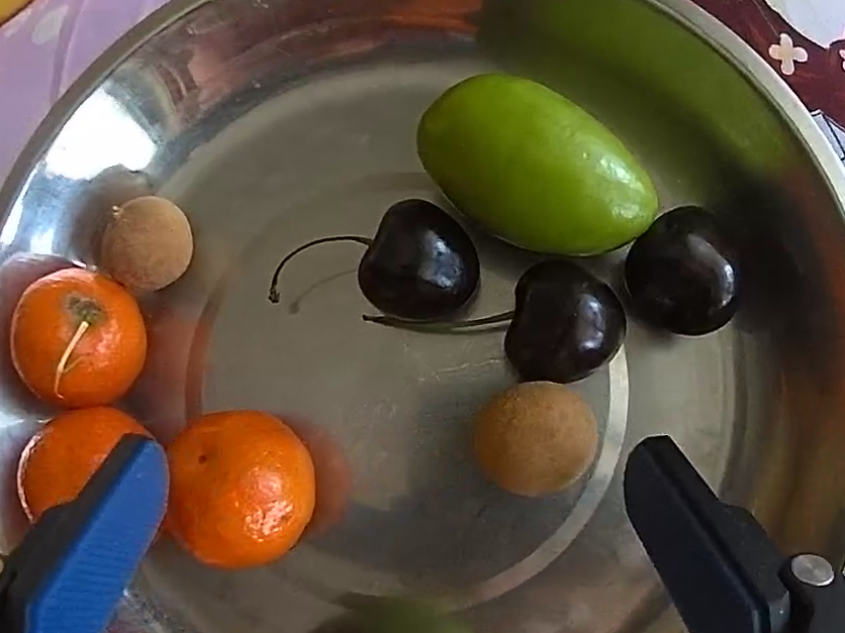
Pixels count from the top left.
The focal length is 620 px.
If you measured from the camera, would the small brown longan at (533, 430) or the steel bowl be closer? Reply in plain English. -> Depth-wise, of the small brown longan at (533, 430) and the steel bowl, the nearer is the small brown longan.
Can you estimate how wide the green fruit at (517, 152) actually is, in meters? Roughly is fine. Reply in plain English. -> To grasp the green fruit at (517, 152), the gripper must open about 0.03 metres.
How wide does the small brown longan at (533, 430) measure, in meters? Roughly is fine. Reply in plain English. -> Side to side, the width of the small brown longan at (533, 430) is about 0.03 metres.
wondering how long the green fruit at (517, 152) is
Answer in meters. Roughly is fine. Reply in plain English. -> End to end, the green fruit at (517, 152) spans about 0.05 metres.
